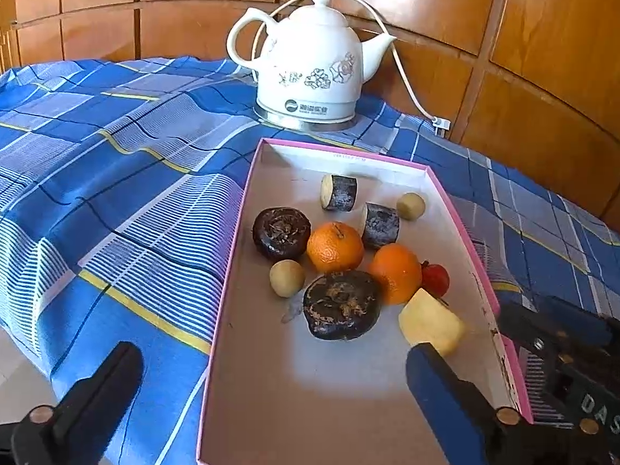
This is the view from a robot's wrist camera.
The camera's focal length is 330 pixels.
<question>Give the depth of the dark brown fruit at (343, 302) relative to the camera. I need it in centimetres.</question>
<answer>18.8 cm</answer>
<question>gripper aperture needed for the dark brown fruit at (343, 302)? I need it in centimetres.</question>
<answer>4.7 cm</answer>
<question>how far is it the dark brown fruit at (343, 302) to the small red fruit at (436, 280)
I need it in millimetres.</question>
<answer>85 mm</answer>
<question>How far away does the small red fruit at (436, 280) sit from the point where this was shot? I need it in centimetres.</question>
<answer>22.0 cm</answer>
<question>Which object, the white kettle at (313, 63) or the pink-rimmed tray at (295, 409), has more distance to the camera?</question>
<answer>the white kettle</answer>
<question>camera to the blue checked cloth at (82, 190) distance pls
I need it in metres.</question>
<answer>0.262 m</answer>
